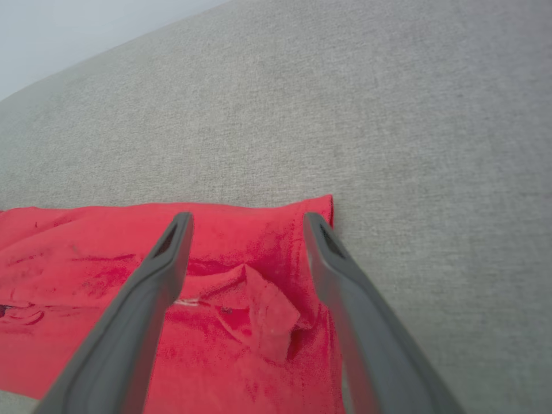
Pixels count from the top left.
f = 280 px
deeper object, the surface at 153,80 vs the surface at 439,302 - the surface at 153,80
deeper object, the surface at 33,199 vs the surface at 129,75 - the surface at 129,75
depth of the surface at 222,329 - 152 mm
